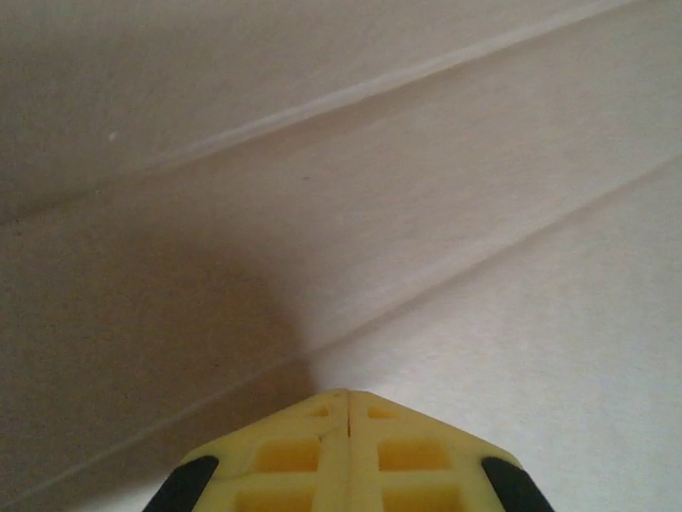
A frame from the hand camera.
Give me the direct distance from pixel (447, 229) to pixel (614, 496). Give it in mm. 131 mm
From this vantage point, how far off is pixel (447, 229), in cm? 11.3 cm
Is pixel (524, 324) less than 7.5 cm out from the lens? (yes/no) no
